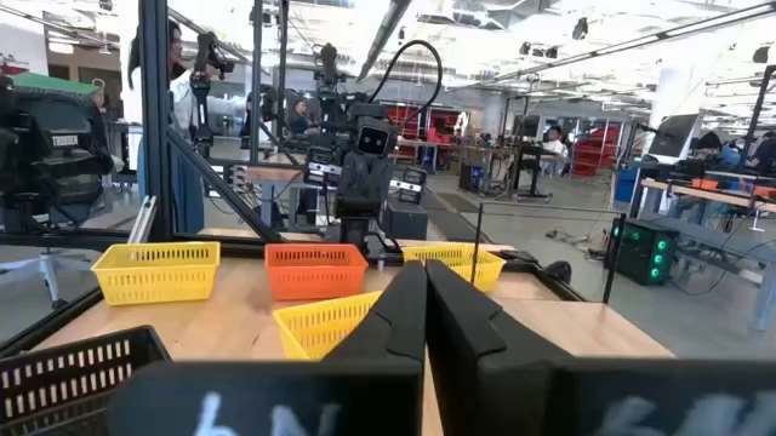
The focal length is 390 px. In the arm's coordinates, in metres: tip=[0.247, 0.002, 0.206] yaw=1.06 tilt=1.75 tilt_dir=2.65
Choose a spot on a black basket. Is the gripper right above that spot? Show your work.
Black basket: at (61, 379)
Where the gripper would land: below the picture
Gap right in the picture: about -0.292 m
Gap up in the picture: about 0.211 m
Picture right, in the arm's axes = (cos(yaw), sin(yaw)) = (cos(1.06), sin(1.06)) = (0.489, 0.872)
Picture up, in the arm's axes = (-sin(yaw), cos(yaw)) = (-0.872, 0.489)
Move = gap right * picture right + gap up * picture up = -0.292 * (0.489, 0.872) + 0.211 * (-0.872, 0.489) = (-0.327, -0.151) m
New position = tip + move = (0.247, 0.002) + (-0.327, -0.151) = (-0.080, -0.149) m
Distance to move = sqrt((-0.327)^2 + (-0.151)^2) = 0.360 m
Lined up (within 0.02 m)? 0.360 >= 0.02, so no
